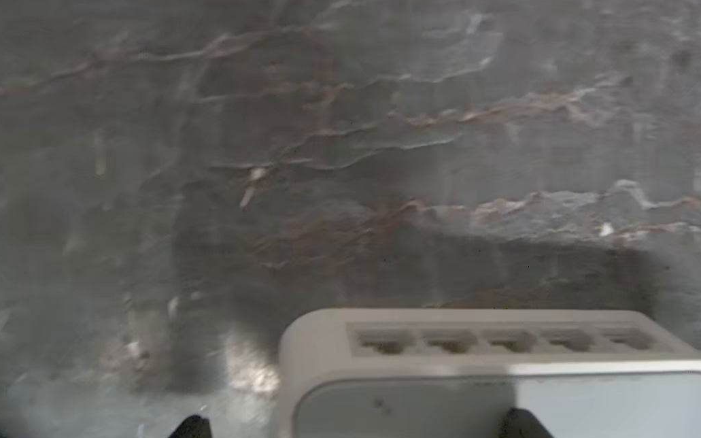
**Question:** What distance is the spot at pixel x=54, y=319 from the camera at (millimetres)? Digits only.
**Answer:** 100

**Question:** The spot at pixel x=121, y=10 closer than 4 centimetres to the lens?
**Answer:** Nope.

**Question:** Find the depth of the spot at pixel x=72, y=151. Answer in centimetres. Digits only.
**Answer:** 9.1

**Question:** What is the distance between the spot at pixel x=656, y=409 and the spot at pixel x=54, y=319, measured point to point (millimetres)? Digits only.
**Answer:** 134

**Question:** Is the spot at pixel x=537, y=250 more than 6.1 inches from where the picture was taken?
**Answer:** Nope.

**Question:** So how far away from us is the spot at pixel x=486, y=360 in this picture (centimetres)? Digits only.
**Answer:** 9.7

